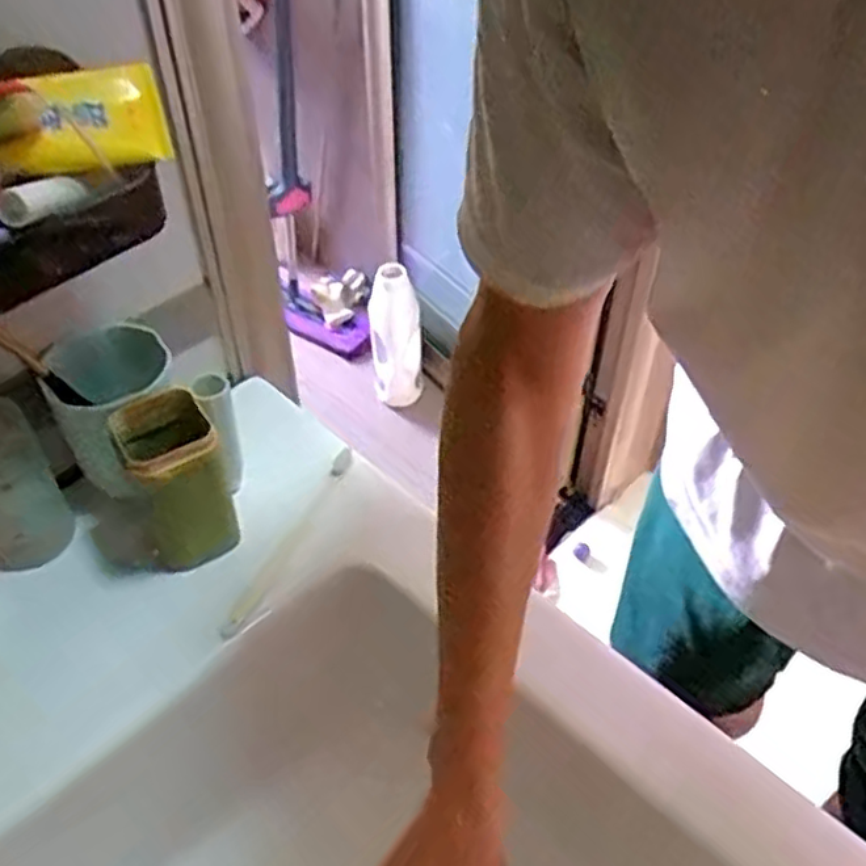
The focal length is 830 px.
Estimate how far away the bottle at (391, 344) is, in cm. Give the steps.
Endpoints: (389, 262), (403, 408)
True span ~ 29.6 cm
Span in the image = sqrt((403 - 389)**2 + (408 - 262)**2) = 147 px
Depth = focal length * true span / span in the image = 830 * 29.6 / 147 = 167.1 cm
